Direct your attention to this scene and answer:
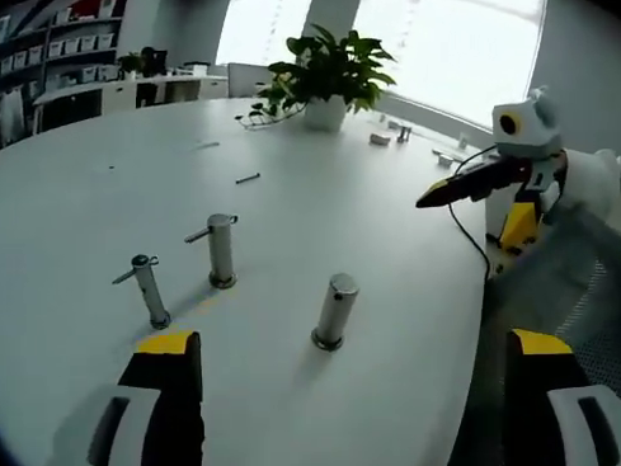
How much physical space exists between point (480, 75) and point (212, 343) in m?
2.491

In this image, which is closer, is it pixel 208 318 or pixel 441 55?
pixel 208 318

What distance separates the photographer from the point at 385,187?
0.508 metres

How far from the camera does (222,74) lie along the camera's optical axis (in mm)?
3428

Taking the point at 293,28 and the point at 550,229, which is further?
the point at 293,28

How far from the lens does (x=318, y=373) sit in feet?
0.579

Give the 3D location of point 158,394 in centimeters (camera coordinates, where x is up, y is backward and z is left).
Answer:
(-10.9, -13.7, 10.8)

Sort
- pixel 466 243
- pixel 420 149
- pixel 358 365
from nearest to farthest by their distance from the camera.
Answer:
pixel 358 365 → pixel 466 243 → pixel 420 149

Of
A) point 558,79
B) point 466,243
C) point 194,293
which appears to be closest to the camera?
point 194,293

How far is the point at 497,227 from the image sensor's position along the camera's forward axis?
6.366 ft

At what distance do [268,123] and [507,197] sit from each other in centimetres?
205.9

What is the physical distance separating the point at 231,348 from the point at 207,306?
45mm

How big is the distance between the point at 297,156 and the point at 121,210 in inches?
15.04

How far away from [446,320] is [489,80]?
2340 millimetres

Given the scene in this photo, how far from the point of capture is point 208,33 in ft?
10.935

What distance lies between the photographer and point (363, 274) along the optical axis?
0.279 m

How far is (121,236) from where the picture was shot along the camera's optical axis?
9.91 inches

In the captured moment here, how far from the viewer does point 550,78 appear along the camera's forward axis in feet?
3.994

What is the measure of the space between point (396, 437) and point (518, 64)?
2.551 m

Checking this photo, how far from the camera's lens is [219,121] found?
0.744 m

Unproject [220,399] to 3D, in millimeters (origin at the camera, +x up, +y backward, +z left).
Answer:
(-110, -147, 64)

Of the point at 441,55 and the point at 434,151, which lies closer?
the point at 434,151

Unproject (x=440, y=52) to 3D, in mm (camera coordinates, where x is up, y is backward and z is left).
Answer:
(1575, -1743, -1076)
